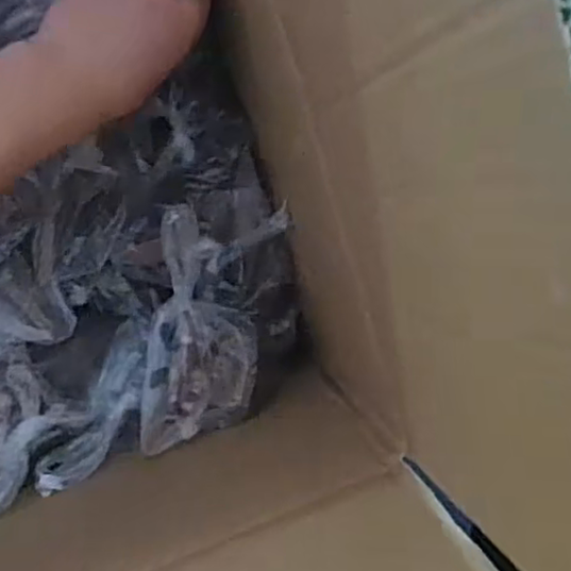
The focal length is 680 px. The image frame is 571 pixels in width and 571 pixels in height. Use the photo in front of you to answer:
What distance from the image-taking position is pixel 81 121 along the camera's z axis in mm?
307

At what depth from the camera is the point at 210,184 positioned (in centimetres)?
43.0

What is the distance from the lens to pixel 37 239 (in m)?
0.399

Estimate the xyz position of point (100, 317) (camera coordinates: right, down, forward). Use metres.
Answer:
(-0.121, 0.019, 0.450)

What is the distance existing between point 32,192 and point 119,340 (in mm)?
119

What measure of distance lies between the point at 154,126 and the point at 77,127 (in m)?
0.137

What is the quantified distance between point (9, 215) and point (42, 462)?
6.32 inches

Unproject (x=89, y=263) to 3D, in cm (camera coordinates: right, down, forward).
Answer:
(-12.1, -1.5, 41.8)

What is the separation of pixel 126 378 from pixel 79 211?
0.361 feet

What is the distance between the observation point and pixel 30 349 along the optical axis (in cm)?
41.1

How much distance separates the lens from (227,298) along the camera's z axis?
0.455 m

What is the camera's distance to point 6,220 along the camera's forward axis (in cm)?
37.0

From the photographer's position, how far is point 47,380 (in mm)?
418

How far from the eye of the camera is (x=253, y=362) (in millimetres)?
435

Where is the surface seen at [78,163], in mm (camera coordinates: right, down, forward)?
(-121, -72, 388)

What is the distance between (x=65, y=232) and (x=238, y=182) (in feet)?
0.365

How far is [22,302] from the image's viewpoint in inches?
15.54
